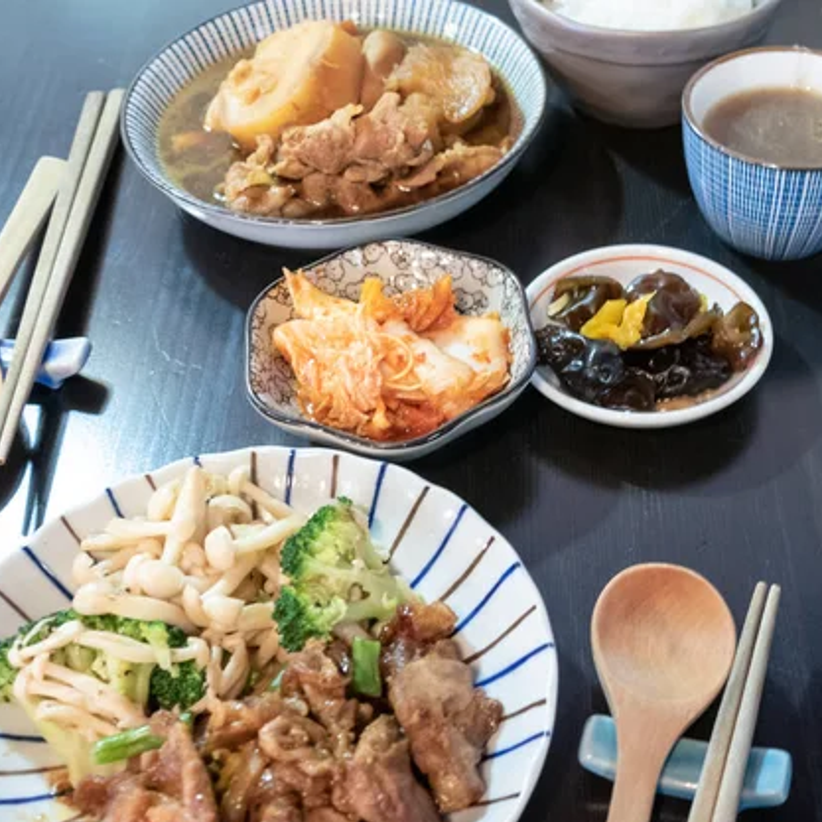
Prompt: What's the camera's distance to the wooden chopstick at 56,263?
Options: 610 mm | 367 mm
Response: 610 mm

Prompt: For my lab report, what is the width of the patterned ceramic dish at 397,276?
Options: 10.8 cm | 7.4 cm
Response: 10.8 cm

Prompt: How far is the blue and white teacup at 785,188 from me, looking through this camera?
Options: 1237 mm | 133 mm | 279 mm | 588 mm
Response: 588 mm

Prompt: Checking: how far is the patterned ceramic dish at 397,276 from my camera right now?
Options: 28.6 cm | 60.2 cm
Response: 60.2 cm

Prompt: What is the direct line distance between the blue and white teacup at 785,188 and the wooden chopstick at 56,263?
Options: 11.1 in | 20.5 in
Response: 11.1 in

